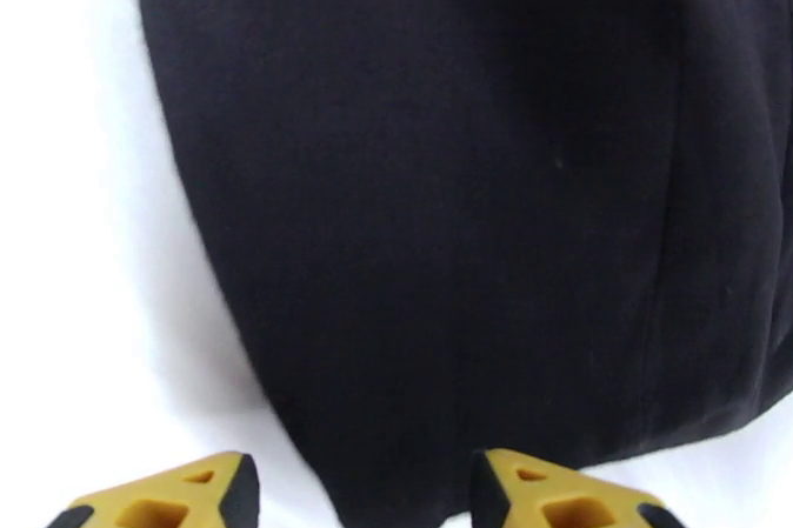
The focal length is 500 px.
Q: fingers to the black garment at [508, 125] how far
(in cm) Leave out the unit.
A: 8
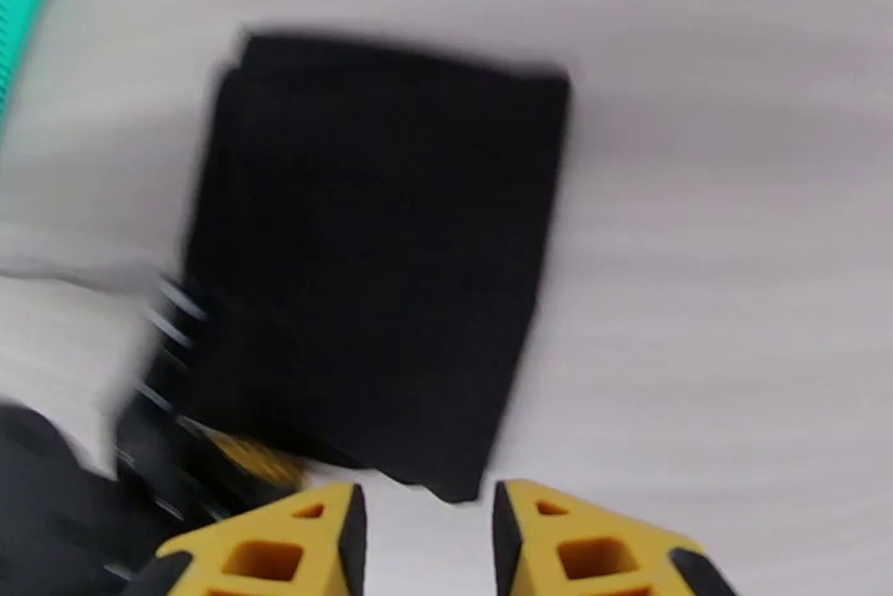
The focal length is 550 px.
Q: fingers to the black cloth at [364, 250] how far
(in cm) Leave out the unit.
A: 20
